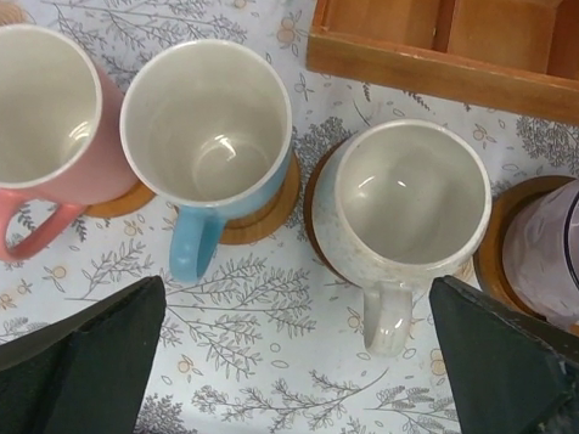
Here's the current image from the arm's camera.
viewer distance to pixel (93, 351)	9.9 centimetres
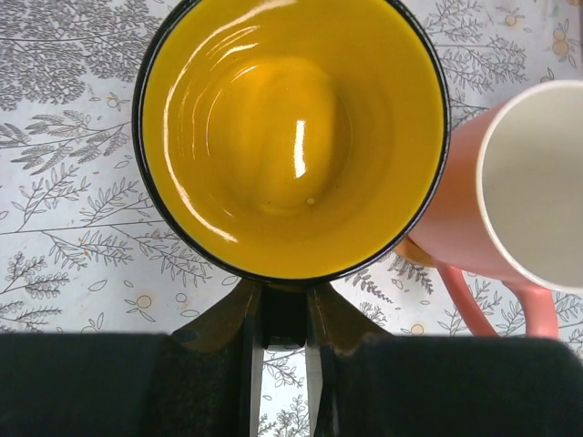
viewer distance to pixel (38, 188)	21.3 centimetres
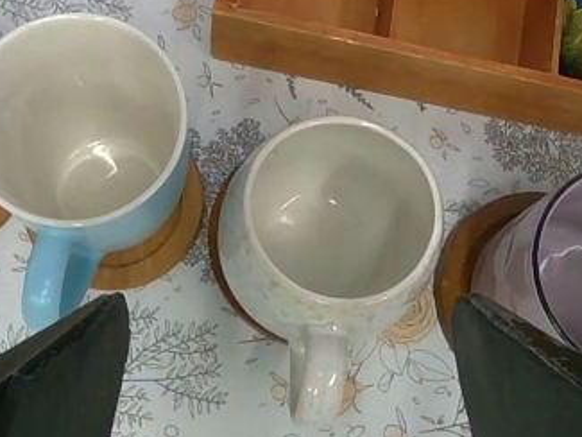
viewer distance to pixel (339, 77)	37.8 centimetres
